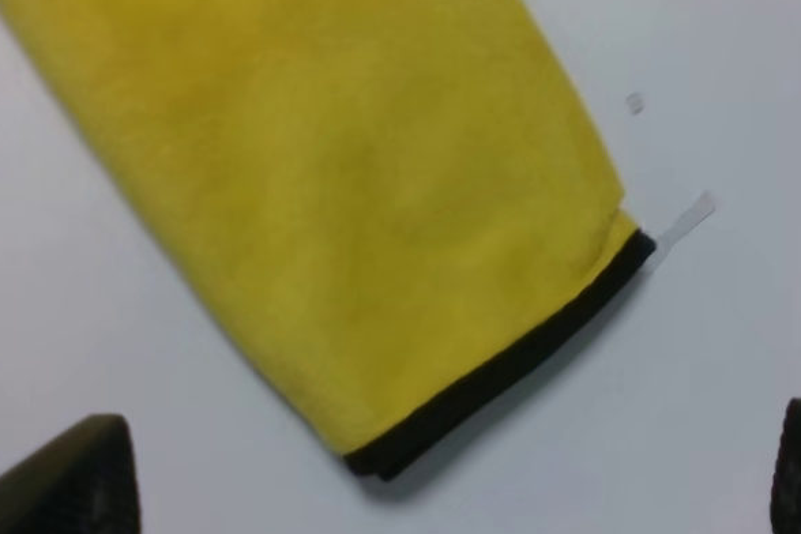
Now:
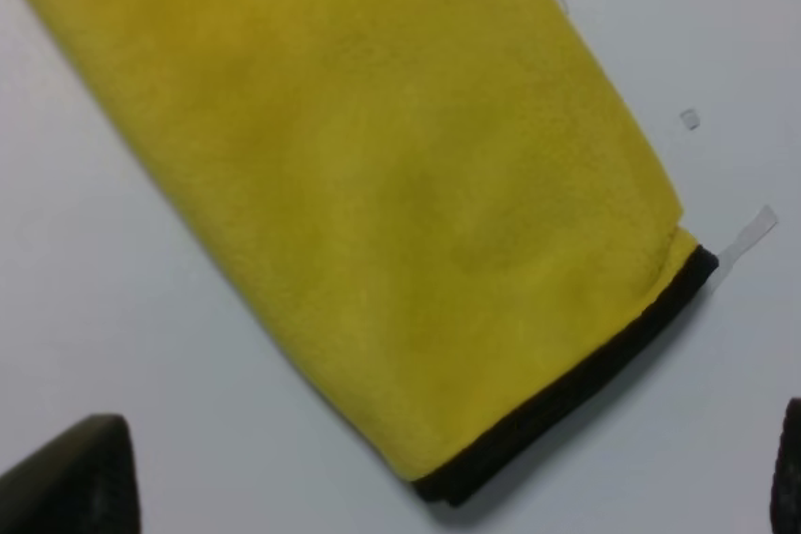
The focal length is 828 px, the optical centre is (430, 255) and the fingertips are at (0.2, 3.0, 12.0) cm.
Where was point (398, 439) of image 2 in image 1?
[330, 412]
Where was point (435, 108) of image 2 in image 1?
[379, 80]
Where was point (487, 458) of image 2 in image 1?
[420, 433]
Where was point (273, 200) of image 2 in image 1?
[208, 168]
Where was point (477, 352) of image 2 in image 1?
[414, 327]
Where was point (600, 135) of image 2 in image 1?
[545, 113]
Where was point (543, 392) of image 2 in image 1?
[480, 368]
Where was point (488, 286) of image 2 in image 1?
[426, 262]
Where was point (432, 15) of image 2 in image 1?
out of view
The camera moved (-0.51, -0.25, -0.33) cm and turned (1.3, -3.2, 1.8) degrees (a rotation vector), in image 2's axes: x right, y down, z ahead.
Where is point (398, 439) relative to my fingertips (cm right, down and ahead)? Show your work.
In image 1: (330, 412)
Lens distortion: small
Without the rotation = (330, 412) rotated by (-1.3, 3.2, -1.8) degrees = (382, 433)
Disparity in x = 382 - 398 = -16 px
Pixels from centre = 382 - 430 = -48 px
Depth = (focal length * move right - pixels from centre * move ahead) / disparity = (828 * (-0.51) - (-48) * (-0.33)) / (-16) = (-422.28 - 15.84) / (-16) = -438.12 / (-16) = 27.4 cm
Right of the camera = (x - centre x) * depth / focal length = (398 - 430) * 27.4 / 828 = -1.1 cm
Down from the camera = (y - centre y) * depth / focal length = (439 - 255) * 27.4 / 828 = 6.1 cm
Offset = (right, down, depth) - fingertips = (-1.1, 6.1, 27.4) - (0.2, 3.0, 12.0) = (-1.3, 3.1, 15.4) cm
Would the fingertips close on that exact spot? no
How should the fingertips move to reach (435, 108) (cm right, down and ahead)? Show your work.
In image 1: (379, 80)
Lens distortion: small
Without the rotation = (379, 80) rotated by (-1.3, 3.2, -1.8) degrees = (420, 101)
Disparity in x = 420 - 435 = -15 px
Pixels from centre = 420 - 430 = -10 px
Depth = (focal length * move right - pixels from centre * move ahead) / disparity = (828 * (-0.51) - (-10) * (-0.33)) / (-15) = (-422.28 - 3.3) / (-15) = -425.58 / (-15) = 28.4 cm
Right of the camera = (x - centre x) * depth / focal length = (435 - 430) * 28.4 / 828 = 0.2 cm
Down from the camera = (y - centre y) * depth / focal length = (108 - 255) * 28.4 / 828 = -5.0 cm
Offset = (right, down, depth) - fingertips = (0.2, -5.0, 28.4) - (0.2, 3.0, 12.0) = (0.0, -8.0, 16.4) cm
Would the fingertips close on that exact spot? no
